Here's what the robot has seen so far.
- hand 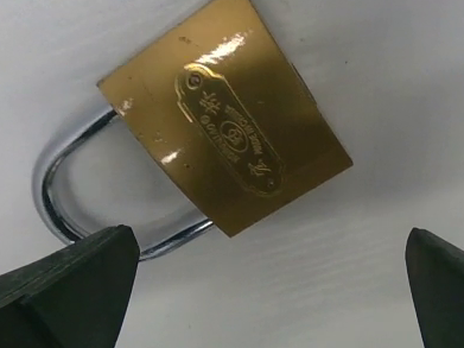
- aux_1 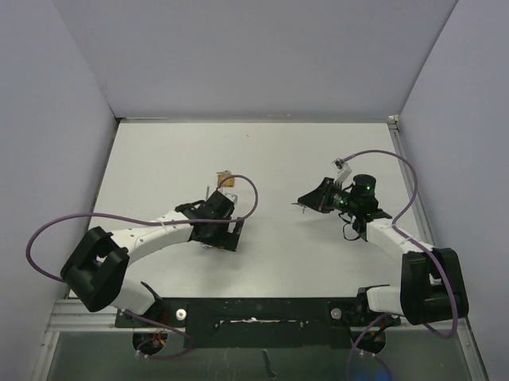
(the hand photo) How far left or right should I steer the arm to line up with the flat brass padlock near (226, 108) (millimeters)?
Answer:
left by 13 millimeters
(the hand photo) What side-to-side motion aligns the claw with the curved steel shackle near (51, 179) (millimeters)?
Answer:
left by 75 millimeters
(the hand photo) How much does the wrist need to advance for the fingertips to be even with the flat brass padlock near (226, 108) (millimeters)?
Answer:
20 millimeters
